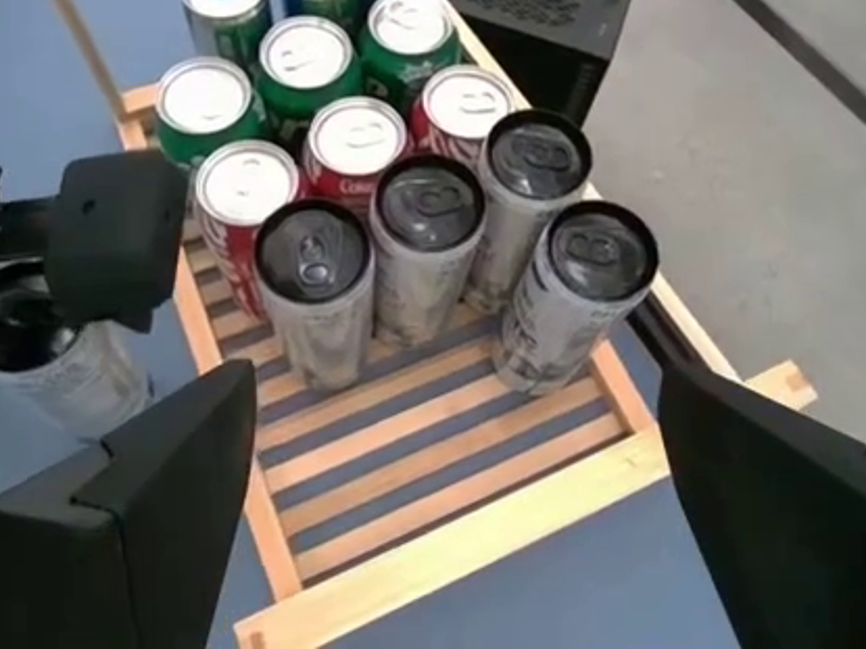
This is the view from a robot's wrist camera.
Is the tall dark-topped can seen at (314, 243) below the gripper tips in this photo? no
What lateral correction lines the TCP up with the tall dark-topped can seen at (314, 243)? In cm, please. 5.2 left
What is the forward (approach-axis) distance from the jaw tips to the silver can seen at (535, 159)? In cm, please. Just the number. 24.2
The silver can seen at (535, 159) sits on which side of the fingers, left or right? right
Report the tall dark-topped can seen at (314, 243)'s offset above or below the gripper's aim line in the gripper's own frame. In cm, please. 3.9 down
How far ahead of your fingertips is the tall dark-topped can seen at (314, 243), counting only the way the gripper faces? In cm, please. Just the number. 20.4
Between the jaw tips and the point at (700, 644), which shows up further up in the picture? the jaw tips
